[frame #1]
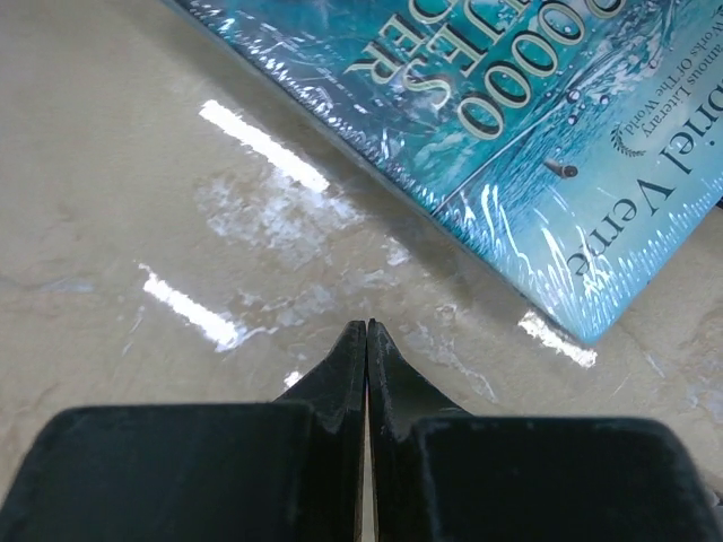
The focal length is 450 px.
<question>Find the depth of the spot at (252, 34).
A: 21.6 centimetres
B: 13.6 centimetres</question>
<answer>B</answer>
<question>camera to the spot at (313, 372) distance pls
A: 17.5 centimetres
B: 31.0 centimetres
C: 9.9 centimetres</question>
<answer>C</answer>
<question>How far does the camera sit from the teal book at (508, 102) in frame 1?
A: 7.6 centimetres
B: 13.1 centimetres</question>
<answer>B</answer>
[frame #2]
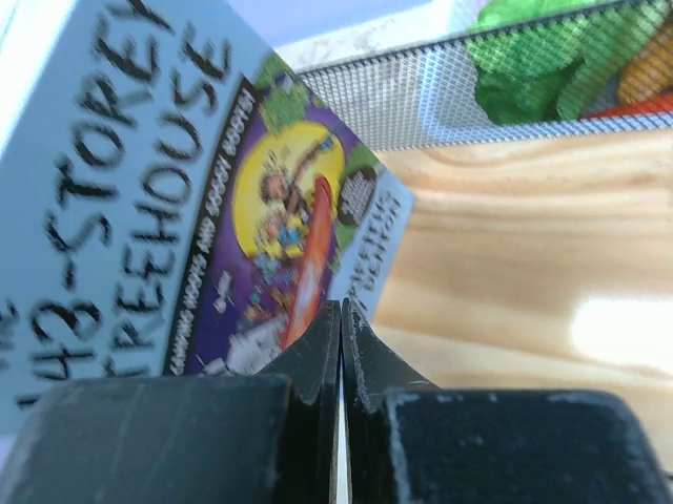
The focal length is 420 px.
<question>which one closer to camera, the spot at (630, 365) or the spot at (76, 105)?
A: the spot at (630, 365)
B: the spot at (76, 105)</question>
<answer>B</answer>
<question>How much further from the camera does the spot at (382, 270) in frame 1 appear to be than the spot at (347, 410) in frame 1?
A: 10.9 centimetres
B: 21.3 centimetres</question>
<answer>A</answer>
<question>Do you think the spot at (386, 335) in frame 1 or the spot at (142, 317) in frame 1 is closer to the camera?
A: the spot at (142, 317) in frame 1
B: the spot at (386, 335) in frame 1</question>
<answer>B</answer>
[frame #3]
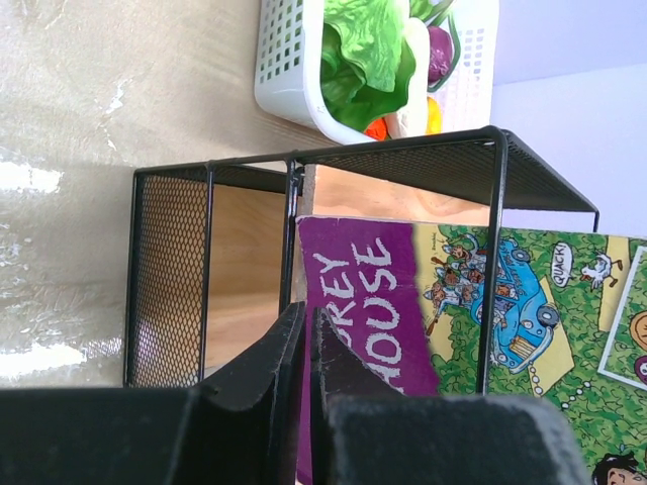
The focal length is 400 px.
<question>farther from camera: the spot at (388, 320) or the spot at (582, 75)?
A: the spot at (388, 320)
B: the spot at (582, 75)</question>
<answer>B</answer>
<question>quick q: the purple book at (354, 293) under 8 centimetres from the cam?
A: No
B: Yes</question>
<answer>A</answer>
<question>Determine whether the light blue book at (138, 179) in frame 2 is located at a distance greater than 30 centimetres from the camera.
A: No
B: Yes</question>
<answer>A</answer>
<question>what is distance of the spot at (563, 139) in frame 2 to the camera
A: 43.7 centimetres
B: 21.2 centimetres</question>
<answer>B</answer>
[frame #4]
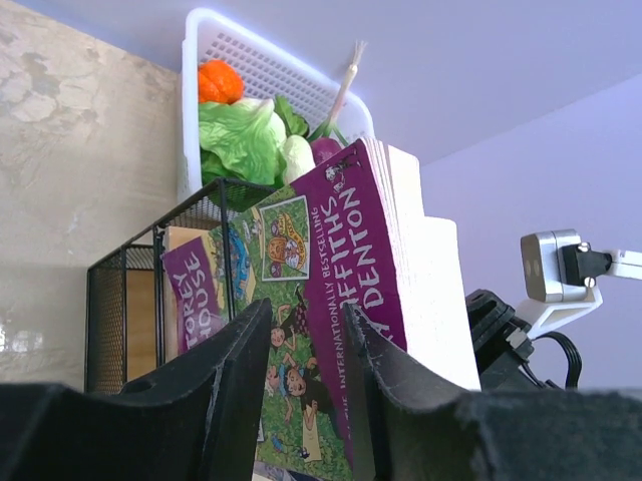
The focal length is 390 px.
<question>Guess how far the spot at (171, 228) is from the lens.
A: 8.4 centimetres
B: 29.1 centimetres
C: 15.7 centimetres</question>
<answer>B</answer>
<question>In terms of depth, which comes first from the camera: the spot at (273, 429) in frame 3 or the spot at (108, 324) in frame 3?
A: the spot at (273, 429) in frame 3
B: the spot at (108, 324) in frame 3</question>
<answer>A</answer>
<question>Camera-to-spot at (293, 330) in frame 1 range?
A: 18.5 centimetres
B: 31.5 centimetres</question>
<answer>A</answer>
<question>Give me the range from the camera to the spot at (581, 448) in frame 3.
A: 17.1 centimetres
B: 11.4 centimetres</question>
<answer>B</answer>
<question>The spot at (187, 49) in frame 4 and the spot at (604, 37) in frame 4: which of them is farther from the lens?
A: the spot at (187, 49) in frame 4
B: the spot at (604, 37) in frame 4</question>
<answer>B</answer>
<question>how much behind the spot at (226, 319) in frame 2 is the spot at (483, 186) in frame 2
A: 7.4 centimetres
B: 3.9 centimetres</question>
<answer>A</answer>
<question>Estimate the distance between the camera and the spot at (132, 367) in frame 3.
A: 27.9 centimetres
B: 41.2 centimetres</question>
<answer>A</answer>
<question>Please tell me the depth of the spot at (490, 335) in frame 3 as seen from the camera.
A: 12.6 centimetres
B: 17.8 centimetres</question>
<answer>A</answer>
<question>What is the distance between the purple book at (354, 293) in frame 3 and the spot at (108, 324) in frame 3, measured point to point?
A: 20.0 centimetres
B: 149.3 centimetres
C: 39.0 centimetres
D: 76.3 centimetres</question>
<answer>A</answer>
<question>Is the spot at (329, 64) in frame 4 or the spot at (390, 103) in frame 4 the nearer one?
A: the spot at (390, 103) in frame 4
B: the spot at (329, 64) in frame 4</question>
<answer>B</answer>
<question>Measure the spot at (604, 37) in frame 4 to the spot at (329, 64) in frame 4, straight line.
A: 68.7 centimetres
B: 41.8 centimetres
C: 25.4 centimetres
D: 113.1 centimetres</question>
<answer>B</answer>
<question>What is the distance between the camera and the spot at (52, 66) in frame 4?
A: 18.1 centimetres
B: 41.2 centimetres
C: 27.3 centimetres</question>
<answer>B</answer>
